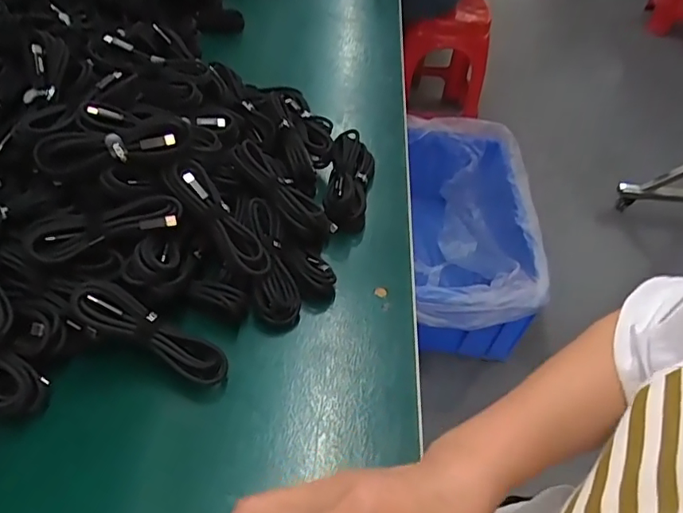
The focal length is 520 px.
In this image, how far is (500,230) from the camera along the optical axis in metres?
1.300

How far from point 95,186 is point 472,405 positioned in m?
1.061

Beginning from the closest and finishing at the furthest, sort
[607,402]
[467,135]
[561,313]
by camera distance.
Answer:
[607,402]
[467,135]
[561,313]

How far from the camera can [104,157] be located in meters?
0.397

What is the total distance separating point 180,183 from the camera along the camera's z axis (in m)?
0.411

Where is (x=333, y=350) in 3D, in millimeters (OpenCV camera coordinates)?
(-7, 73, 407)

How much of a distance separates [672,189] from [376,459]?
1.759 m

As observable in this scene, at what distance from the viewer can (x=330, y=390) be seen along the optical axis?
1.260 feet

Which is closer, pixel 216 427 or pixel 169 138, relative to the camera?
pixel 216 427

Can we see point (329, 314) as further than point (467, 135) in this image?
No

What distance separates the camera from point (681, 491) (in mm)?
204

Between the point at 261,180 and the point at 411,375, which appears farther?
the point at 261,180

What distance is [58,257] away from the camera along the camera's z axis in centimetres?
37.5

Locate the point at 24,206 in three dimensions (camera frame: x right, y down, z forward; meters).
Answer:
(-0.237, -0.037, 0.391)

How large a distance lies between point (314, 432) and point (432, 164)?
1.322 m

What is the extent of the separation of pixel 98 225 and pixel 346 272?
19.8cm

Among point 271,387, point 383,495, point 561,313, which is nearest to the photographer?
point 383,495

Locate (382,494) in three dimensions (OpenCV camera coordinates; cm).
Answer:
(1.9, 11.2, 24.6)

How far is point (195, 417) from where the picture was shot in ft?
1.176

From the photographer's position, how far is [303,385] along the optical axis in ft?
1.264

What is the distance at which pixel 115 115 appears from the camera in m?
0.414

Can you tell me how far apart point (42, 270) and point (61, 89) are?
0.160 metres

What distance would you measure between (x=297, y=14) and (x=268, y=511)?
79.7cm
